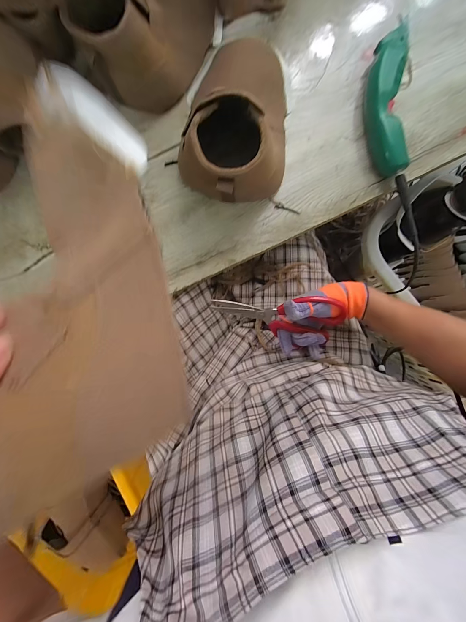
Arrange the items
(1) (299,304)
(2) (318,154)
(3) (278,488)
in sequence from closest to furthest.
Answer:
1. (3) (278,488)
2. (1) (299,304)
3. (2) (318,154)

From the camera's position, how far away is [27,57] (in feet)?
1.133

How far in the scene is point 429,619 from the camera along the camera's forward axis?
0.428 feet

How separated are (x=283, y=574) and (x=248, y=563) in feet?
0.069

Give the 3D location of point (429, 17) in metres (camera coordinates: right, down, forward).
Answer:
(0.331, -0.494, 0.438)

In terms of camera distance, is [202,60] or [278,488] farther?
[202,60]

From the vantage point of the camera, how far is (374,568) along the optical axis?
152 millimetres

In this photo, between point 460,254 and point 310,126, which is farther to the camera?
point 460,254

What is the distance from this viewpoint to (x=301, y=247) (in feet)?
1.497

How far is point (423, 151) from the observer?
0.418 meters

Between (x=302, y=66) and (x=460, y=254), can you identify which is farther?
(x=460, y=254)

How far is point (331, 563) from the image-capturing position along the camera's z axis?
0.512 feet

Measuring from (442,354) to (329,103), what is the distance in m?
0.421

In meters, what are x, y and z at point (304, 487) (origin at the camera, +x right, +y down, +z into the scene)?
(0.049, 0.119, 0.175)

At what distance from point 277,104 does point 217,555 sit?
53.0cm

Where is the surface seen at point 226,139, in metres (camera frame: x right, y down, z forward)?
(-0.011, -0.277, 0.419)

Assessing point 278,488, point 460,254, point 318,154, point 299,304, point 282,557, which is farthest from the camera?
point 460,254

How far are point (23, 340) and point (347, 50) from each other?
61.5cm

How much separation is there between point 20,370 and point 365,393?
0.294 metres

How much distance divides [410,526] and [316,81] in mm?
583

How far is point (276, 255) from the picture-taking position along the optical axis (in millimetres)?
464

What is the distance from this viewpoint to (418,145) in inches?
16.52

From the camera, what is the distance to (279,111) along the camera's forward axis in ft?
1.327
